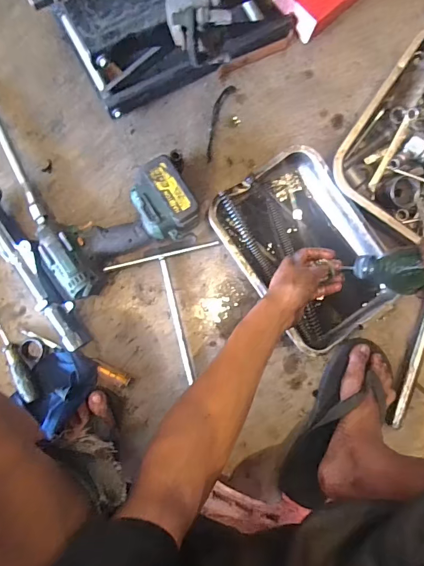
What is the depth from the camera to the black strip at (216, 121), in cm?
66.5
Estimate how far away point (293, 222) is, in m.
0.60
